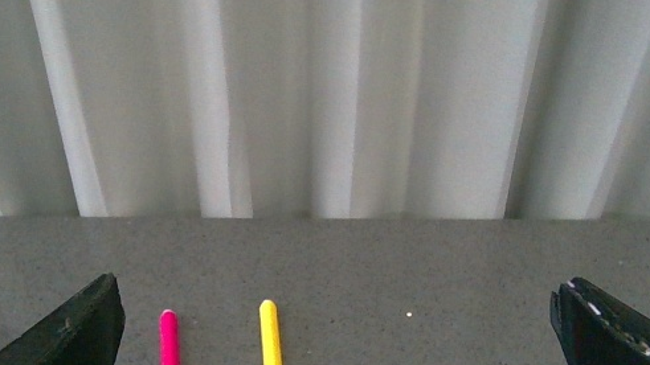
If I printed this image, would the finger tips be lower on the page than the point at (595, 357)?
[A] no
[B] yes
A
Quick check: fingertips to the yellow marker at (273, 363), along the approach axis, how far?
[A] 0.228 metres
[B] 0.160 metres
A
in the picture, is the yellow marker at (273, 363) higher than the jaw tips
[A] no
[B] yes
A
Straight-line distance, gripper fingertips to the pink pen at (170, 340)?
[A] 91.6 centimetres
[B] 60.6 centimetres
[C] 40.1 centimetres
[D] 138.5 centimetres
C
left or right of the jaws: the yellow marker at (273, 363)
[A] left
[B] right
A
